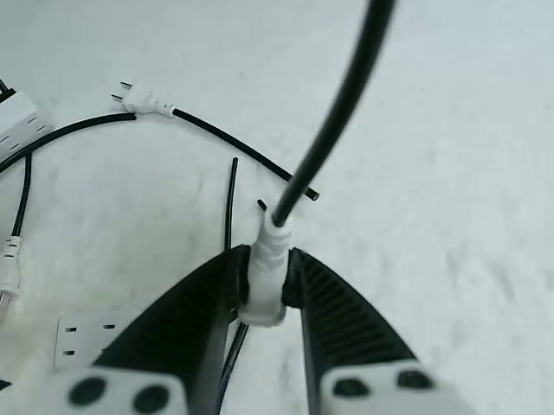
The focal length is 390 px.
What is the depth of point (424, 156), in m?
0.250
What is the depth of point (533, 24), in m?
0.282
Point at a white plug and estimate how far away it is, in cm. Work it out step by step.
Location: (261, 294)
Edge pixels: (248, 264), (287, 271)
Size in pixels = sqrt((287 - 248)**2 + (271 - 264)**2) = 40 px
Physical size ~ 1.3 cm
Distance from the camera = focal length * physical size / size in pixels = 390 * 1.3 / 40 = 12.7 cm
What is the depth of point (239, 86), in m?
0.294
